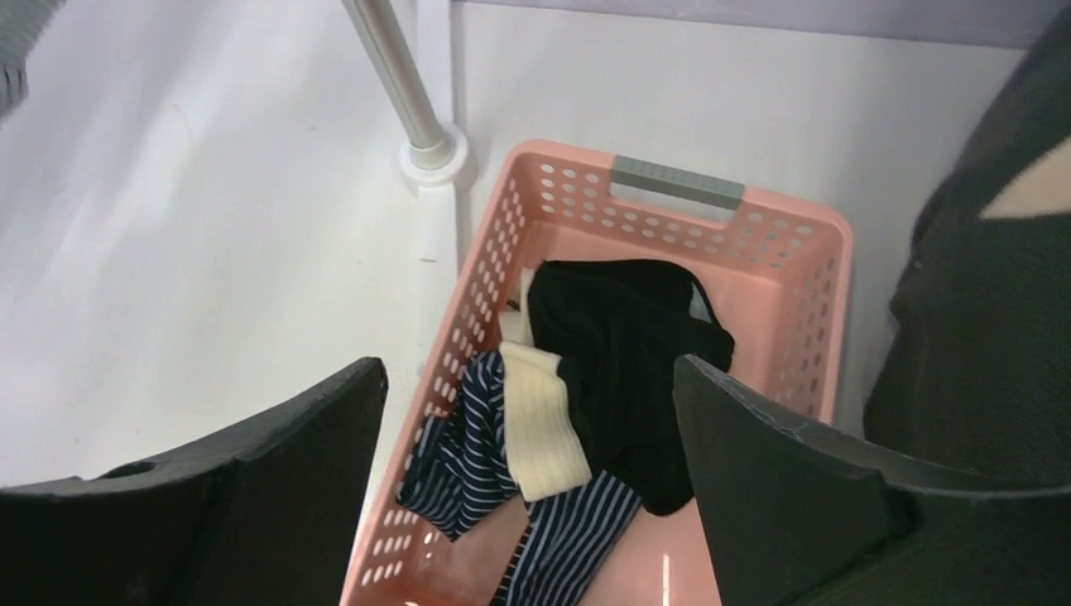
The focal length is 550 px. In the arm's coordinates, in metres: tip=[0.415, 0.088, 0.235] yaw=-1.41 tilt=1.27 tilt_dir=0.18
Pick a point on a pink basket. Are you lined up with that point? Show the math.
Pink basket: pixel (768, 259)
Where the gripper would land if lowered vertically: (543, 439)
Error right in the picture ≈ 0.150 m
Error up in the picture ≈ 0.124 m
Picture right, in the arm's axes = (cos(yaw), sin(yaw)) = (cos(-1.41), sin(-1.41)) = (0.160, -0.987)
Picture up, in the arm's axes = (-sin(yaw), cos(yaw)) = (0.987, 0.160)
Move = error right × picture right + error up × picture up = 0.150 × (0.160, -0.987) + 0.124 × (0.987, 0.160) = (0.146, -0.128) m
Goal = tip + move = (0.415, 0.088) + (0.146, -0.128) = (0.561, -0.040) m
Distance to move = √(0.146² + (-0.128)²) = 0.194 m
Lined up (within 0.02 m)? 0.194 ≥ 0.02, so no
